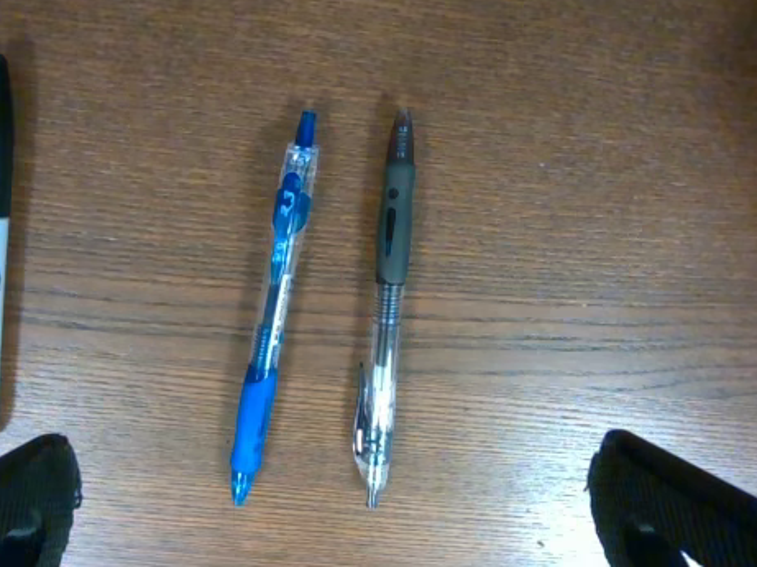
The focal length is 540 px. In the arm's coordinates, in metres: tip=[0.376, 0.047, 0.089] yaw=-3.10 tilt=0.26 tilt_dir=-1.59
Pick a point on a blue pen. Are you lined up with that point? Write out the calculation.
Blue pen: pixel (301, 155)
Where the gripper would land: (334, 314)
Offset right in the image ~ -0.011 m
Offset up in the image ~ 0.055 m
Image right, in the arm's axes = (cos(yaw), sin(yaw)) = (cos(-3.10), sin(-3.10)) = (-0.999, -0.042)
Image up, in the arm's axes = (-sin(yaw), cos(yaw)) = (0.042, -0.999)
Move = offset right * image right + offset up * image up = -0.011 * (-0.999, -0.042) + 0.055 * (0.042, -0.999) = (0.013, -0.054) m
Goal = tip + move = (0.376, 0.047) + (0.013, -0.054) = (0.389, -0.007) m
Distance to move = sqrt(0.013**2 + (-0.054)**2) = 0.056 m
Lined up (within 0.02 m)? 0.056 >= 0.02, so no
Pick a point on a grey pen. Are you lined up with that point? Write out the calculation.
Grey pen: pixel (378, 380)
Where the gripper would land: (334, 314)
Offset right in the image ~ 0.016 m
Offset up in the image ~ -0.023 m
Image right, in the arm's axes = (cos(yaw), sin(yaw)) = (cos(-3.10), sin(-3.10)) = (-0.999, -0.042)
Image up, in the arm's axes = (-sin(yaw), cos(yaw)) = (0.042, -0.999)
Move = offset right * image right + offset up * image up = 0.016 * (-0.999, -0.042) + (-0.023) * (0.042, -0.999) = (-0.017, 0.022) m
Goal = tip + move = (0.376, 0.047) + (-0.017, 0.022) = (0.359, 0.069) m
Distance to move = sqrt((-0.017)**2 + 0.022**2) = 0.028 m
Lined up (within 0.02 m)? 0.028 >= 0.02, so no
